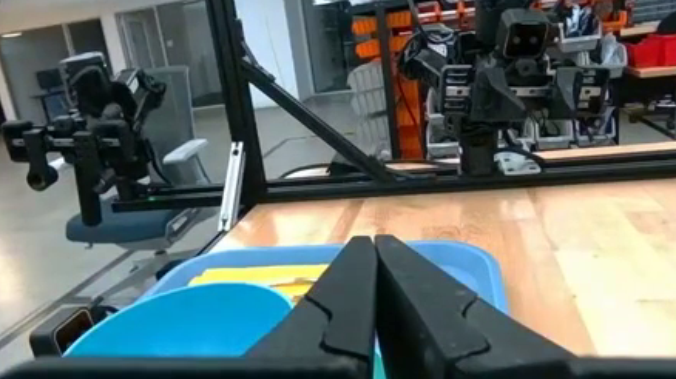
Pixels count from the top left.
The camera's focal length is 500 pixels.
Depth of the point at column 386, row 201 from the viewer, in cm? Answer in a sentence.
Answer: From where the picture was taken, the point at column 386, row 201 is about 73.6 centimetres away.
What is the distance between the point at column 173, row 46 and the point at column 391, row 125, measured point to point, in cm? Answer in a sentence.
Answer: The direct distance between the point at column 173, row 46 and the point at column 391, row 125 works out to 328.2 centimetres.
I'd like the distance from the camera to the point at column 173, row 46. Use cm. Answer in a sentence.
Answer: The point at column 173, row 46 sits 511.8 centimetres from the camera.
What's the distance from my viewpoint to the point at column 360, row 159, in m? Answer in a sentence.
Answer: Along the camera's viewing axis, the point at column 360, row 159 is 0.763 metres out.
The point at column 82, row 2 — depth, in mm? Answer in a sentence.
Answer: From the lens, the point at column 82, row 2 is about 5010 millimetres away.
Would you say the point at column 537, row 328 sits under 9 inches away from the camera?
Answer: No
